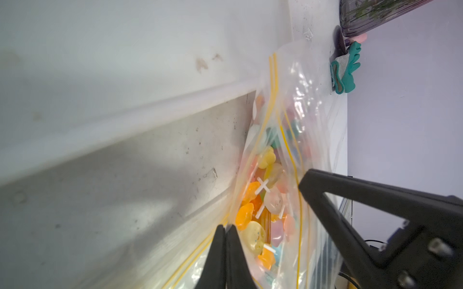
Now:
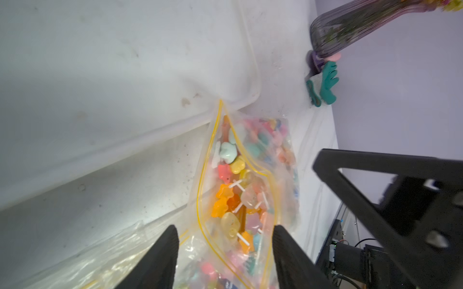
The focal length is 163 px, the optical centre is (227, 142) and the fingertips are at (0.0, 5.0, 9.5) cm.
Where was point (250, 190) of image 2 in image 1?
[275, 192]
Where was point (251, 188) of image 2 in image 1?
[276, 189]
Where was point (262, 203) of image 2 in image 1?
[285, 207]
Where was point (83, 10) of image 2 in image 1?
out of view
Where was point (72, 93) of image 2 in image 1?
out of view
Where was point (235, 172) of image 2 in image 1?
[261, 167]
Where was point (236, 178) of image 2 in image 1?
[261, 176]
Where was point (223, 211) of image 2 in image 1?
[248, 219]
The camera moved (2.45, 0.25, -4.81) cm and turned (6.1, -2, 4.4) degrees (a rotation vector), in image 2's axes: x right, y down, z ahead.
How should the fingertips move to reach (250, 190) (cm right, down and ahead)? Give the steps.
Match in image 1: (275, 192)
Lens distortion: small
Without the rotation = (275, 192) rotated by (-6.1, 2, -4.4) degrees = (288, 208)
Disparity in x = 288 − 250 = 38 px
Pixels from centre = 288 − 227 = 61 px
Depth = (focal length × move right − pixels from centre × move ahead) / disparity = (163 × 2.45 − 61 × (-4.81)) / 38 = (399.35 − (-293.41)) / 38 = 692.76 / 38 = 18.2 cm
Right of the camera ≈ 2.5 cm
Down from the camera ≈ 5.1 cm
Offset = (right, down, depth) − fingertips = (2.5, 5.1, 18.2) − (0.0, 5.0, 9.5) = (2.5, 0.1, 8.7) cm
Would the fingertips close on that exact spot? no
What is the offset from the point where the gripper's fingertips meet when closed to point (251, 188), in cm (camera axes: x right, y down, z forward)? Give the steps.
Match in image 1: (276, 189)
Lens distortion: small
Without the rotation = (276, 189) rotated by (-6.1, 2, -4.4) degrees = (289, 205)
Disparity in x = 289 − 251 = 38 px
Pixels from centre = 289 − 227 = 62 px
Depth = (focal length × move right − pixels from centre × move ahead) / disparity = (163 × 2.45 − 62 × (-4.81)) / 38 = (399.35 − (-298.22)) / 38 = 697.57 / 38 = 18.4 cm
Right of the camera ≈ 2.7 cm
Down from the camera ≈ 4.8 cm
Offset = (right, down, depth) − fingertips = (2.7, 4.8, 18.4) − (0.0, 5.0, 9.5) = (2.7, -0.2, 8.9) cm
Would the fingertips close on that exact spot? no
